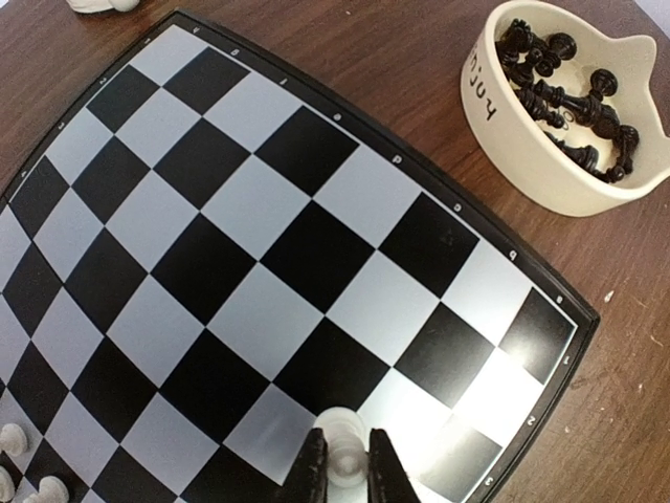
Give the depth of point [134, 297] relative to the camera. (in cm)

12.1 cm

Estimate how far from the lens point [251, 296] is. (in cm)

12.6 cm

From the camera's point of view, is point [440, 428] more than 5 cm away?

yep

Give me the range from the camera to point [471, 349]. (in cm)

13.0 cm

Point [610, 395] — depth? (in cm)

14.9 cm

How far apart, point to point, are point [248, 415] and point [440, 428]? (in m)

0.073 m

